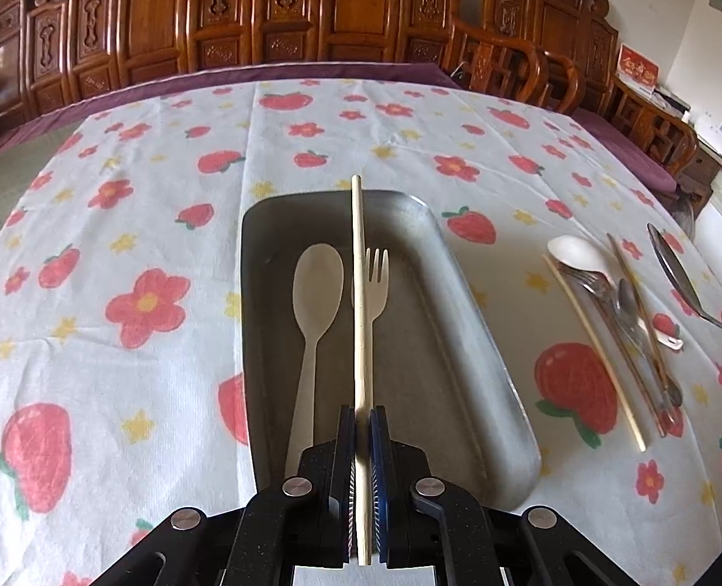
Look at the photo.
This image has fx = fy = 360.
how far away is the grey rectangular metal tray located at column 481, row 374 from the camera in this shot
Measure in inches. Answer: 7.2
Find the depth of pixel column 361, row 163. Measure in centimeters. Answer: 36.8
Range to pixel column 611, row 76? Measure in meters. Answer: 1.112
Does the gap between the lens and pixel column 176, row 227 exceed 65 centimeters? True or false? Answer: False.
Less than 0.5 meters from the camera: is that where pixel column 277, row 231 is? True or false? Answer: True.
